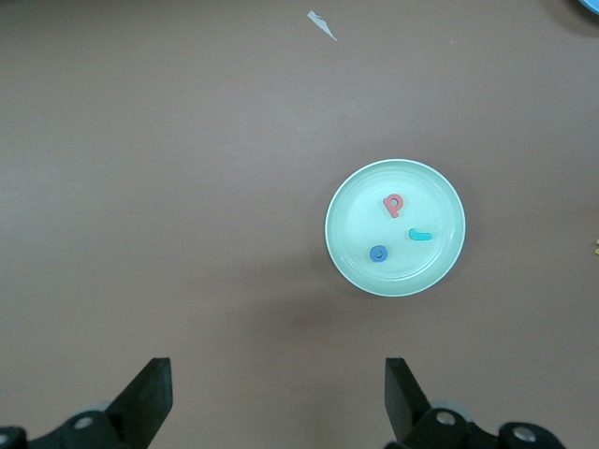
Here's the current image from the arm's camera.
> To pick up the green plate, how wide is it across?
(A) 0.8 inches
(B) 7.7 inches
(C) 3.6 inches
(D) 1.7 inches
B
> So how far away from us is the green plate in this picture?
(A) 20.9 inches
(B) 10.4 inches
A
